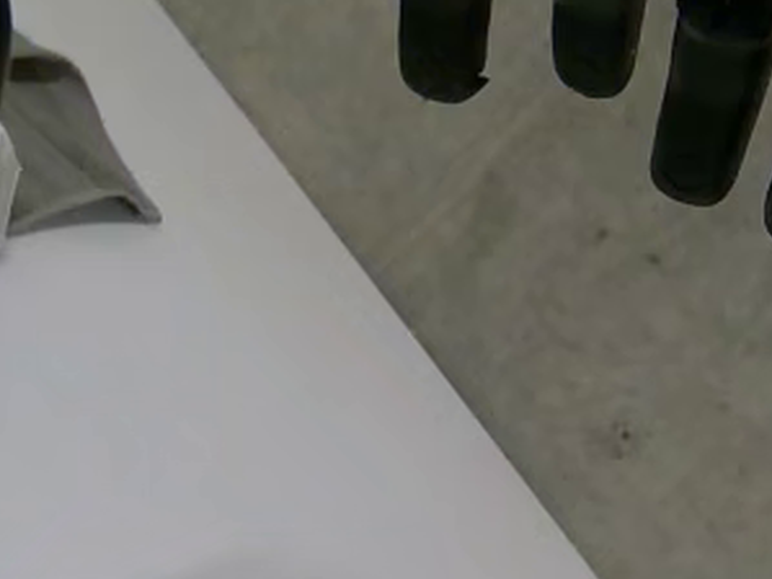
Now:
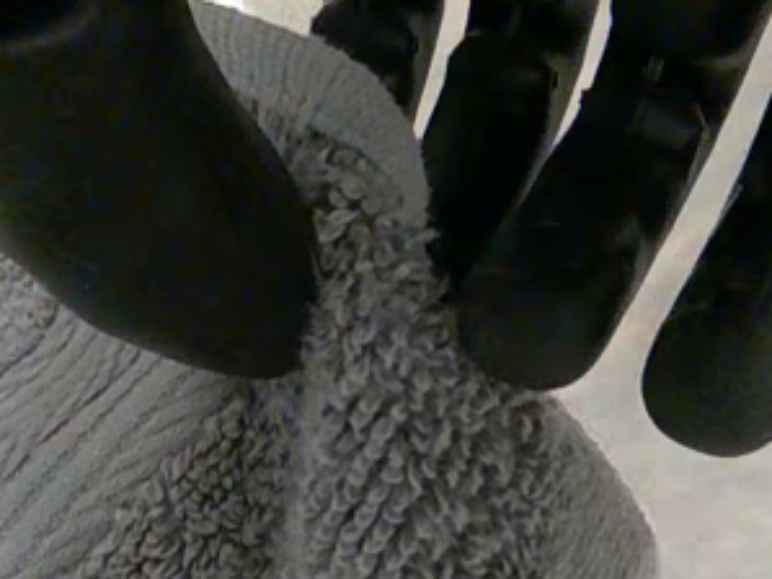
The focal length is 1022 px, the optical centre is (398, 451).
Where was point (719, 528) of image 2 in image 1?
[540, 386]
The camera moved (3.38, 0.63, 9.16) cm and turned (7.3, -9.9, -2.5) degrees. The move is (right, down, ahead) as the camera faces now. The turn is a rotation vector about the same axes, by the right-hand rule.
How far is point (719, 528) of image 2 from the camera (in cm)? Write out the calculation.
Match in image 1: (540, 386)
Lens distortion: small
Corrected for the turn = (540, 386) rotated by (-7.3, 9.9, 2.5) degrees = (727, 527)
Disparity in x = 727 - 719 = 8 px, too small to triangulate
Depth ≈ 59.2 cm
